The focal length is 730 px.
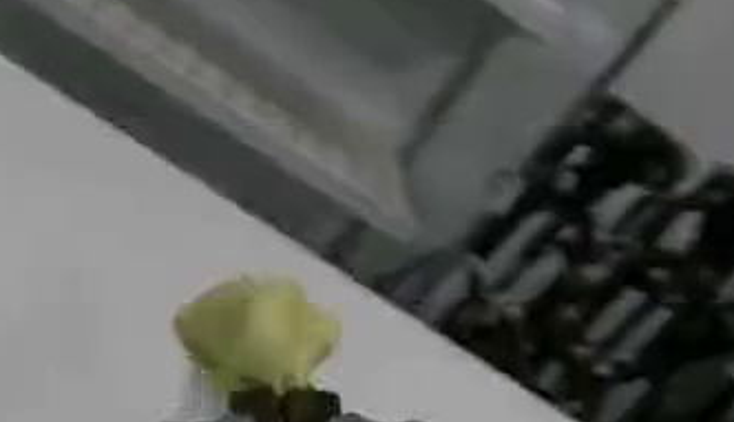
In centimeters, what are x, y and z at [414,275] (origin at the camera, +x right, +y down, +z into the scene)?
(6.5, 9.7, 112.3)

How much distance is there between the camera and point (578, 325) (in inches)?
55.89

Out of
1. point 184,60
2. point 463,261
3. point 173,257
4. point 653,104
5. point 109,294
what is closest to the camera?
point 109,294

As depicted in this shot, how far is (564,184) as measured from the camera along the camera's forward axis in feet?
4.51

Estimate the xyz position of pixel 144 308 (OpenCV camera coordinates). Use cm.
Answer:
(-13.8, 6.0, 43.7)

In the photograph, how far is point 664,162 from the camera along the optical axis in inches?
47.56

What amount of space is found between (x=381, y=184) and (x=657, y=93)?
0.83 m

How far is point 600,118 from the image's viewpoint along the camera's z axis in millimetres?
1423

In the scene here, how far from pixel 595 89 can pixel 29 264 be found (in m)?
0.80

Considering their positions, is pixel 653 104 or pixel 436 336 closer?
pixel 436 336

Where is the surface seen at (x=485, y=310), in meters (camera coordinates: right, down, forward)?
(0.199, 0.175, 1.333)

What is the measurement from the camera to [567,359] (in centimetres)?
143.2

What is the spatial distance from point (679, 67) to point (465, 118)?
678 mm

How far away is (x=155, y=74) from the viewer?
3.391 feet

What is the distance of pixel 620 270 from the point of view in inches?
53.49

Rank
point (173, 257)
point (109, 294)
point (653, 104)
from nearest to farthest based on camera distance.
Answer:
point (109, 294), point (173, 257), point (653, 104)

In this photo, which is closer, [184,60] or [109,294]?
[109,294]

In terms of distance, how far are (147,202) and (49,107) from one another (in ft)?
0.38

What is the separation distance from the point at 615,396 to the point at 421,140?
674mm

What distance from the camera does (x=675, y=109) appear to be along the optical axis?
177.3 cm

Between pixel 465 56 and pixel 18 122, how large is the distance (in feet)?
3.50

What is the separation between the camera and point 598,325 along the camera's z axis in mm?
1443

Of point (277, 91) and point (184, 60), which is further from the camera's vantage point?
point (277, 91)
